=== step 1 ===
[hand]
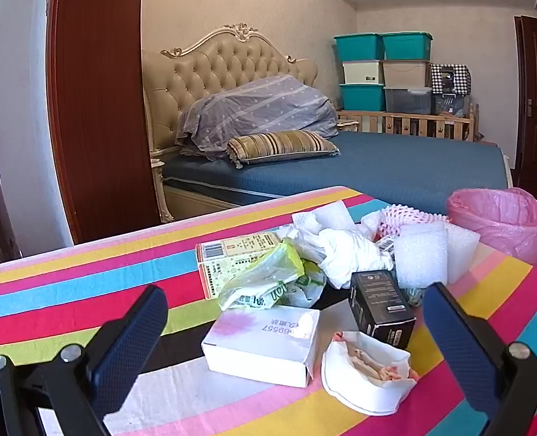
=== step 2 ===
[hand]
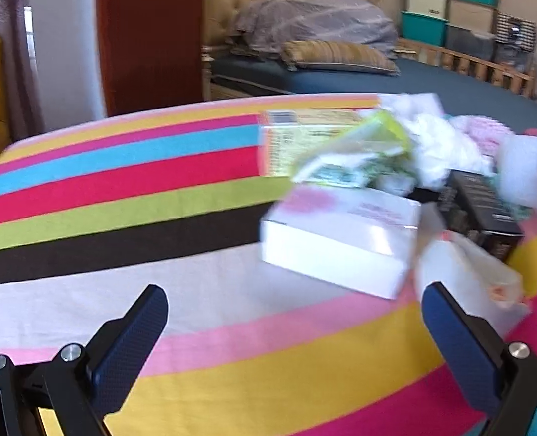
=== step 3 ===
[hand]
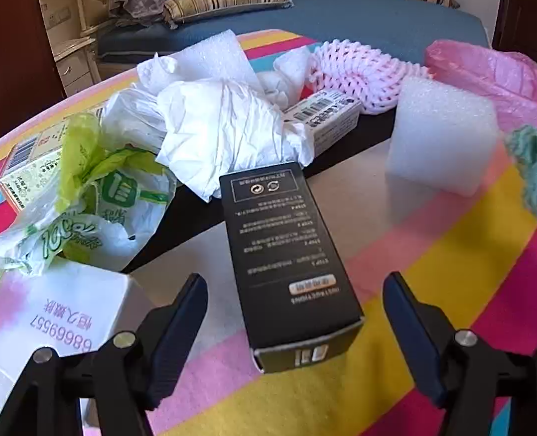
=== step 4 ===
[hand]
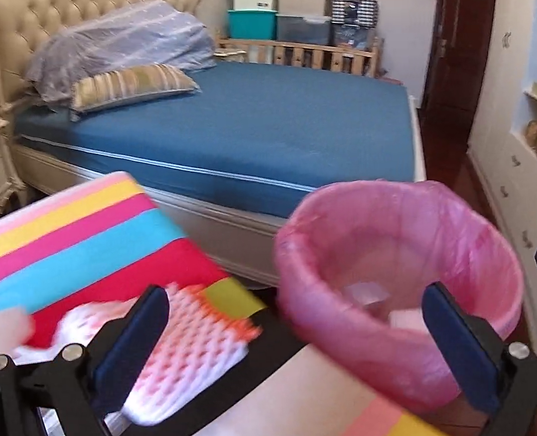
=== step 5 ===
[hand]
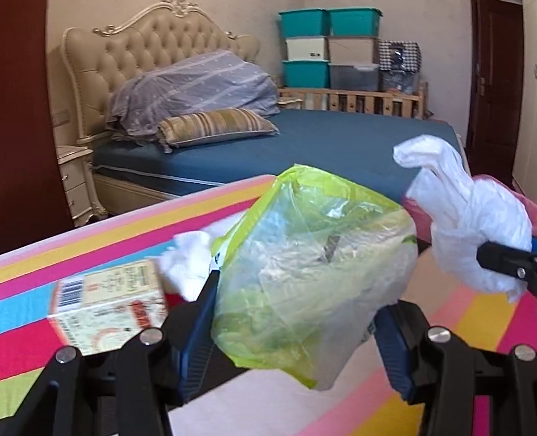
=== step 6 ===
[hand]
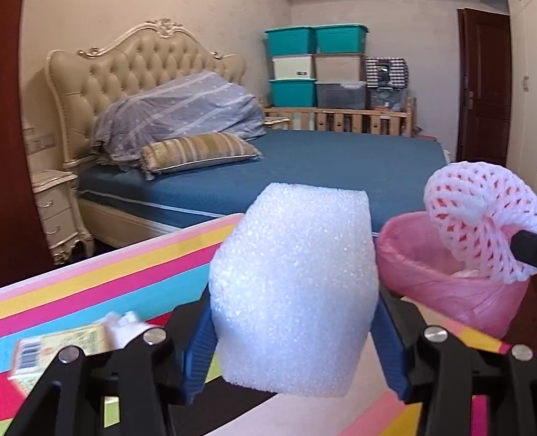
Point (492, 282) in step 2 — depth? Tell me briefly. Close to 151 mm.
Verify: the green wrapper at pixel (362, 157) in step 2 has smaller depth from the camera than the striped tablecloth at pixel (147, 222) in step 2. yes
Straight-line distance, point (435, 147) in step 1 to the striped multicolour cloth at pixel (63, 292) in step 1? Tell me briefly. approx 2057 mm
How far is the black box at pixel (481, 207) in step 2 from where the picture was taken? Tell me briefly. The black box at pixel (481, 207) in step 2 sits about 188 mm away.
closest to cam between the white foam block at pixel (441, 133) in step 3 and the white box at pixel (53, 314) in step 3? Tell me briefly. The white box sits closer.
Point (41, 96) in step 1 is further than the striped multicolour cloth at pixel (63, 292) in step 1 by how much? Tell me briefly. 291 mm.
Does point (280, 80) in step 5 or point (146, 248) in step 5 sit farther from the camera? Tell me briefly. Point (280, 80) in step 5.
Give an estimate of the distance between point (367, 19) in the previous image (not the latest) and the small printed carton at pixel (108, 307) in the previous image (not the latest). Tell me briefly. Around 3485 mm.
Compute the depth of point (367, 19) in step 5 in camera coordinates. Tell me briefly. About 2660 mm from the camera.
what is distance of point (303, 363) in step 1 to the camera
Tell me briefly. Somewhere near 213 mm.
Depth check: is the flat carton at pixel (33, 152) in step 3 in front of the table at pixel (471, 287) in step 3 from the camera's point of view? no
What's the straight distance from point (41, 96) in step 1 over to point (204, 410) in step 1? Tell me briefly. 900 mm or so.
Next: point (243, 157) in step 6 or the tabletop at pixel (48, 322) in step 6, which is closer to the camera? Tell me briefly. Pretty sure it's the tabletop at pixel (48, 322) in step 6.
